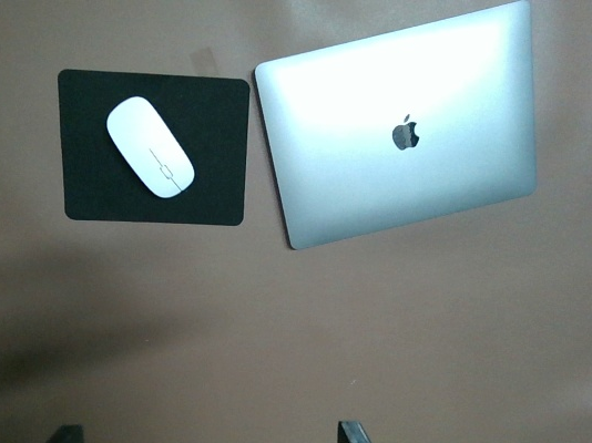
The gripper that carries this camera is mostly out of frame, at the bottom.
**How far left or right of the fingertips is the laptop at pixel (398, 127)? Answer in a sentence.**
Measured sideways from the fingers, the position of the laptop at pixel (398, 127) is 18.7 cm right.

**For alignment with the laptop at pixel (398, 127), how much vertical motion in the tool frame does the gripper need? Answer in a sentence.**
In gripper coordinates, the vertical delta from the gripper's pointing axis to the laptop at pixel (398, 127) is 19.4 cm up.

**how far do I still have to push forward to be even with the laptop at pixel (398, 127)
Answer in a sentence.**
Measured along the approach axis, the fingertips are short of the laptop at pixel (398, 127) by 33.4 cm.

